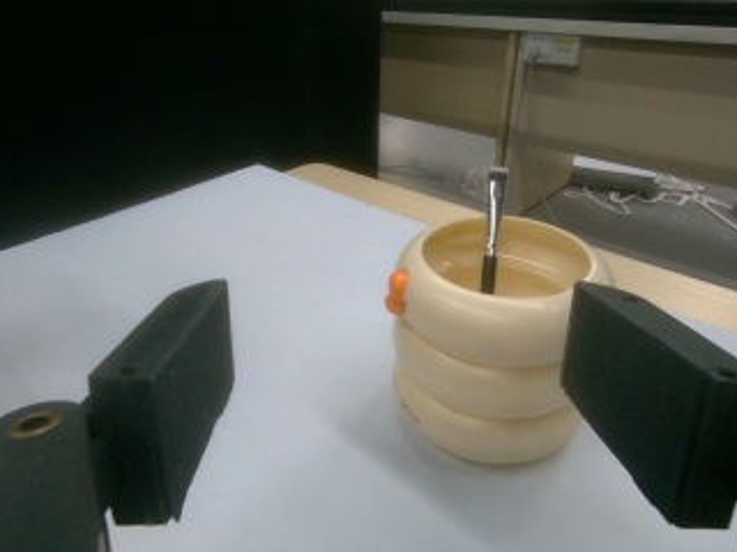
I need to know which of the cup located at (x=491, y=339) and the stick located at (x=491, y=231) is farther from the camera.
My answer is the stick.
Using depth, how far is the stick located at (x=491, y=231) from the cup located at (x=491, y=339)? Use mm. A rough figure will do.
Best guess: 76 mm.
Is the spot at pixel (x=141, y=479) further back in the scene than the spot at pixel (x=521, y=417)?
no
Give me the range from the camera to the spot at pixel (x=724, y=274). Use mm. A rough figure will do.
Maybe 1644 mm.
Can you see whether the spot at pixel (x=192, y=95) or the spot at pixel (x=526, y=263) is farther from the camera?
I think the spot at pixel (x=192, y=95).
